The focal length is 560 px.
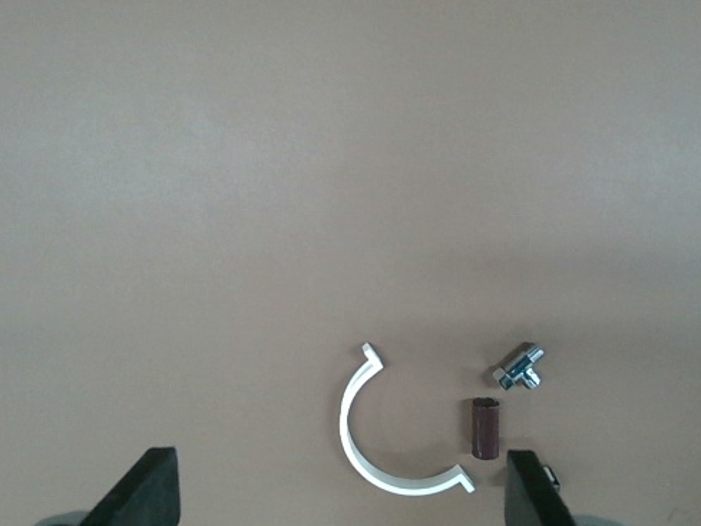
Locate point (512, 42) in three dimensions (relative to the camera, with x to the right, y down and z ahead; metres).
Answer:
(0.168, -0.228, 0.569)

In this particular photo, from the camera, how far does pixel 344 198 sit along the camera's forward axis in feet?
1.93

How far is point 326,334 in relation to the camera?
1.983 ft

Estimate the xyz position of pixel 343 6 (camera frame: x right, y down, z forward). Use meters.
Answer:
(-0.007, -0.261, 0.568)

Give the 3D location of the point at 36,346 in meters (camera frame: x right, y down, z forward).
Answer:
(-0.338, 0.090, 0.611)

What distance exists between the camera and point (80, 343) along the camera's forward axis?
61.0 cm

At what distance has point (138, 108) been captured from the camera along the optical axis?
0.58m

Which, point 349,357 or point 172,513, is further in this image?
point 349,357

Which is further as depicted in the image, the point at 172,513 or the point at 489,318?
the point at 489,318

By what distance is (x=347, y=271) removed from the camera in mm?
597

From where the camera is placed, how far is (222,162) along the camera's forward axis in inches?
23.09

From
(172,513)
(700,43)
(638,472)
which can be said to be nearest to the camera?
(172,513)

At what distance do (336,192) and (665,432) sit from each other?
0.46 m

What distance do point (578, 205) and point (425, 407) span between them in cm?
27.6

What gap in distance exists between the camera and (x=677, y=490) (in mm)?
618

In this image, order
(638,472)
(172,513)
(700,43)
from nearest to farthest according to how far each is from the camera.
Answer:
(172,513) < (700,43) < (638,472)

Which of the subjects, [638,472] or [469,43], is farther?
[638,472]

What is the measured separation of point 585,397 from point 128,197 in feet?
1.78

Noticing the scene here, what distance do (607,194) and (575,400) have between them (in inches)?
9.09

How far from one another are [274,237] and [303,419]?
0.20 m

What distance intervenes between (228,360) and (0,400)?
253 millimetres

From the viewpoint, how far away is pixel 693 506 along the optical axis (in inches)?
24.39

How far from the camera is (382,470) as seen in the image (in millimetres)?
617
